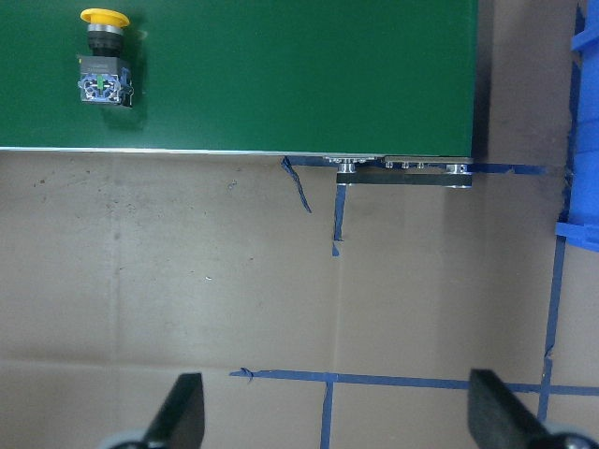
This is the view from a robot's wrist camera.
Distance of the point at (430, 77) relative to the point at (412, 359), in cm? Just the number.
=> 29.7
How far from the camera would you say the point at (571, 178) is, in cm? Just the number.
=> 45.6
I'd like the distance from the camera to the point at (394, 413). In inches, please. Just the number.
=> 19.3
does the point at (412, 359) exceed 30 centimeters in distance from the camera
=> Yes
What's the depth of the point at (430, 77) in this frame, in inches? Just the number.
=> 15.3
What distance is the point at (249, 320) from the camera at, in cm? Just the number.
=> 48.6
